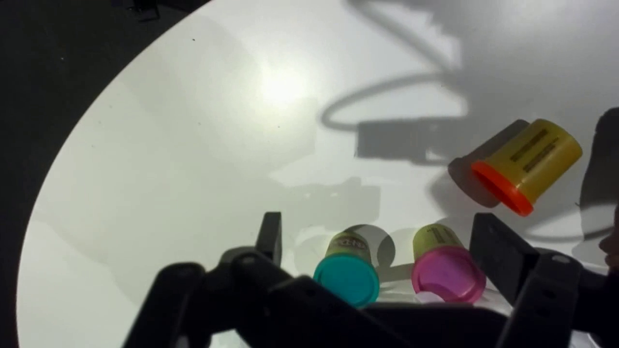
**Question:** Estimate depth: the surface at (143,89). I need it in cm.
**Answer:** Looking through the camera, the surface at (143,89) is about 30.7 centimeters away.

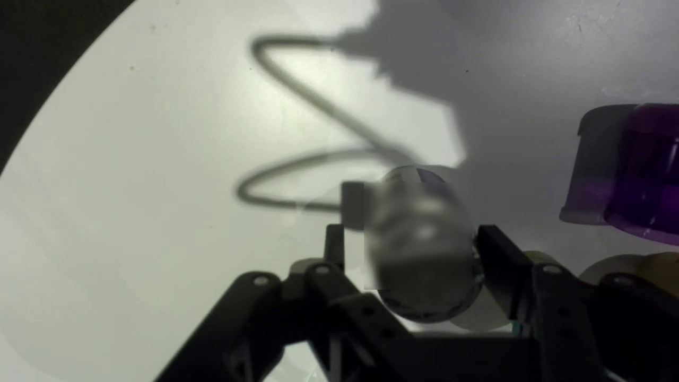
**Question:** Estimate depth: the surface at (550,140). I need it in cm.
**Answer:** Looking through the camera, the surface at (550,140) is about 20.6 centimeters away.

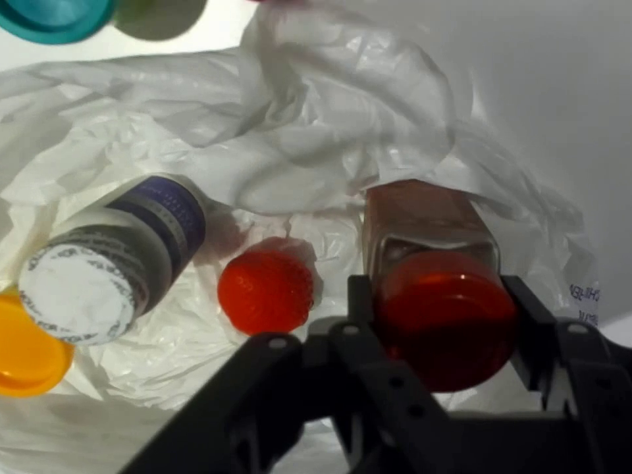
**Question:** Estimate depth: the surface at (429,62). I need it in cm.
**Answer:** Looking through the camera, the surface at (429,62) is about 20.9 centimeters away.

